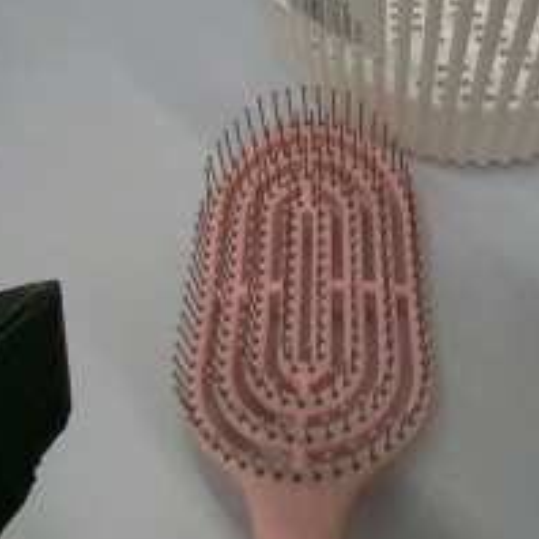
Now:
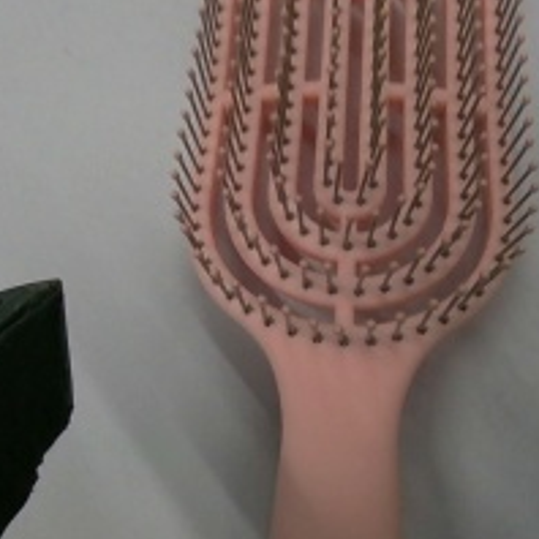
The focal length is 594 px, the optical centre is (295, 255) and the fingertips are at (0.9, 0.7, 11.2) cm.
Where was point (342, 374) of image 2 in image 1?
[297, 504]
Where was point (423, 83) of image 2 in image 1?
[356, 275]
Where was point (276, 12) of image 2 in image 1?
[249, 232]
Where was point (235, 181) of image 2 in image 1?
[219, 359]
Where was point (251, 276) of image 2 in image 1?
[231, 431]
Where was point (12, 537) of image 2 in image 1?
out of view
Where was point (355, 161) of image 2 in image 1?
[307, 339]
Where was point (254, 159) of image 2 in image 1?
[233, 342]
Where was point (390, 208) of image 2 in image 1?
[333, 374]
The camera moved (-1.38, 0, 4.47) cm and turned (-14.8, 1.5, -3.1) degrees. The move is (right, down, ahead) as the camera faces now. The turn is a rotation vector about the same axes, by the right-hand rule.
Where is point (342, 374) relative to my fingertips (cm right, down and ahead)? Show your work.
In image 1: (297, 504)
Lens distortion: small
Corrected for the turn = (297, 504) rotated by (14.8, -1.5, 3.1) degrees = (273, 337)
Shift in x = 273 - 342 = -69 px
Pixels from centre = 273 - 295 = -22 px
Depth = (focal length * move right - pixels from centre * move ahead) / shift = (594 * (-1.38) - (-22) * 4.47) / (-69) = (-819.72 - (-98.34)) / (-69) = -721.38 / (-69) = 10.5 cm
Right of the camera = (x - centre x) * depth / focal length = (342 - 295) * 10.5 / 594 = 0.8 cm
Down from the camera = (y - centre y) * depth / focal length = (374 - 255) * 10.5 / 594 = 2.1 cm
Offset = (right, down, depth) - fingertips = (0.8, 2.1, 10.5) - (0.9, 0.7, 11.2) = (-0.1, 1.4, -0.7) cm
Between the fingers? maybe
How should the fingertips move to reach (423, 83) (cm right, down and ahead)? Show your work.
In image 1: (356, 275)
Lens distortion: small
Corrected for the turn = (356, 275) rotated by (14.8, -1.5, 3.1) degrees = (345, 122)
Shift in x = 345 - 423 = -78 px
Pixels from centre = 345 - 295 = 50 px
Depth = (focal length * move right - pixels from centre * move ahead) / shift = (594 * (-1.38) - 50 * 4.47) / (-78) = (-819.72 - 223.5) / (-78) = -1043.22 / (-78) = 13.4 cm
Right of the camera = (x - centre x) * depth / focal length = (423 - 295) * 13.4 / 594 = 2.9 cm
Down from the camera = (y - centre y) * depth / focal length = (83 - 255) * 13.4 / 594 = -3.9 cm
Offset = (right, down, depth) - fingertips = (2.9, -3.9, 13.4) - (0.9, 0.7, 11.2) = (2.0, -4.6, 2.2) cm
Between the fingers? no
